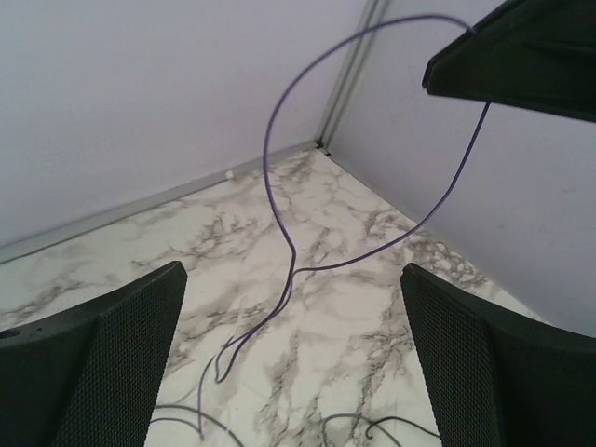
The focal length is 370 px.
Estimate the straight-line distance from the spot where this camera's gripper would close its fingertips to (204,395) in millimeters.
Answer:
286

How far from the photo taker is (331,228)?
619 millimetres

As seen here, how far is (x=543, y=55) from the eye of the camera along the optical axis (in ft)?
0.47

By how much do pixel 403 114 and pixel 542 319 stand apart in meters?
0.47

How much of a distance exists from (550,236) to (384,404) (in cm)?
44.9

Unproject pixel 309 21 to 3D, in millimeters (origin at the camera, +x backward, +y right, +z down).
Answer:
(-589, 19, -330)

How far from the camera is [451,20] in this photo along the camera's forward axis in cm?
58.4

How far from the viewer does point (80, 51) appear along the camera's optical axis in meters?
0.37

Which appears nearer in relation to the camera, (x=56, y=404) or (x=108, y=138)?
(x=56, y=404)

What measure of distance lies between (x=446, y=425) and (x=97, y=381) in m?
0.10

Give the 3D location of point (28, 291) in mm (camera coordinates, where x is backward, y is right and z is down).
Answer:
(-391, -292, 73)

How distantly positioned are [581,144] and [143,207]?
676 mm

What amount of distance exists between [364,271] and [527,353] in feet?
1.66

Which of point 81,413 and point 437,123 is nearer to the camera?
point 81,413

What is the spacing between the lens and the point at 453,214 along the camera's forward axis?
736 mm

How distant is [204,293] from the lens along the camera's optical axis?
456 millimetres

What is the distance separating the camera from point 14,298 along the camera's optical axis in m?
0.38

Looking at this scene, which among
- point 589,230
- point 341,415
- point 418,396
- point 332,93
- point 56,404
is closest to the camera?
point 56,404

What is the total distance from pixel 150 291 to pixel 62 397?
4.5 centimetres

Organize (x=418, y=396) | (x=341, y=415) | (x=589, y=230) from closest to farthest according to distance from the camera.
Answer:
(x=341, y=415), (x=418, y=396), (x=589, y=230)

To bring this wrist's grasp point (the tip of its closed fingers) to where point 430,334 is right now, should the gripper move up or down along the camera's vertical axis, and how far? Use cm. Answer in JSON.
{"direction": "down", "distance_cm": 1.8}

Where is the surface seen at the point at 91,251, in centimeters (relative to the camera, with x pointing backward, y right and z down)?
(-45.0, -25.6, 3.4)

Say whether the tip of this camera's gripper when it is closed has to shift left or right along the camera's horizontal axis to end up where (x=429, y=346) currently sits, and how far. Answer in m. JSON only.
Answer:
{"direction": "right", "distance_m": 0.050}

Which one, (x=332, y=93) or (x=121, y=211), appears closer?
(x=121, y=211)

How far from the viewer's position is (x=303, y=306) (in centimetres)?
48.7

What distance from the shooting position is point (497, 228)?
69.0 cm

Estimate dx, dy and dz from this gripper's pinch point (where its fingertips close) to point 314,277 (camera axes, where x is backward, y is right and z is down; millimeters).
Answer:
(-380, 30, 59)
